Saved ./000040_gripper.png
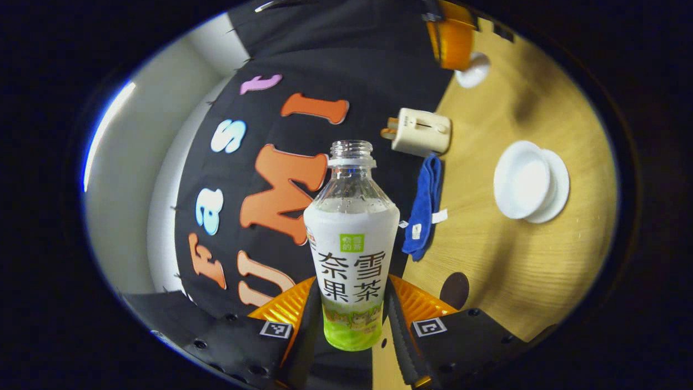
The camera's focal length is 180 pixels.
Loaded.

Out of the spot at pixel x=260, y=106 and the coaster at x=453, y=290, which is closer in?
The coaster at x=453, y=290 is closer.
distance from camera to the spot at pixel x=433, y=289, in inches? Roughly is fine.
Around 12 inches.
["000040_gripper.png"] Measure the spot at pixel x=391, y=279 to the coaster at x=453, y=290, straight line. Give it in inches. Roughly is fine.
It comes to 9 inches.
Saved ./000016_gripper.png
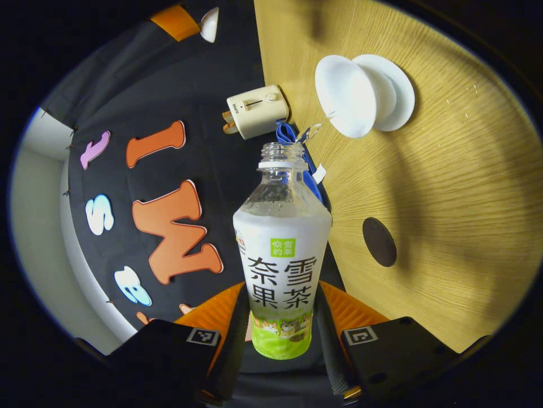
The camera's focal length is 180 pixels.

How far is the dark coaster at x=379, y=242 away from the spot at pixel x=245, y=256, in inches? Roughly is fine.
It's about 10 inches.
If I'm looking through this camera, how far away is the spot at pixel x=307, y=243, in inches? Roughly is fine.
3 inches from the camera.
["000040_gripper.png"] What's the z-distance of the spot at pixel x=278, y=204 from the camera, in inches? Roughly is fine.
23 inches from the camera.
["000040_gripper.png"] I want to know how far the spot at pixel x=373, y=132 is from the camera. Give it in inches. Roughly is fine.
The depth is 24 inches.
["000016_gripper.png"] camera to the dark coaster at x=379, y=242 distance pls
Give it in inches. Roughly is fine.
That's 10 inches.
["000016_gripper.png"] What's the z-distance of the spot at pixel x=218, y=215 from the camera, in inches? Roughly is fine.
Roughly 22 inches.
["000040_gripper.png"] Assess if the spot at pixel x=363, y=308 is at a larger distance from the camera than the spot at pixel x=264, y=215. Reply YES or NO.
NO
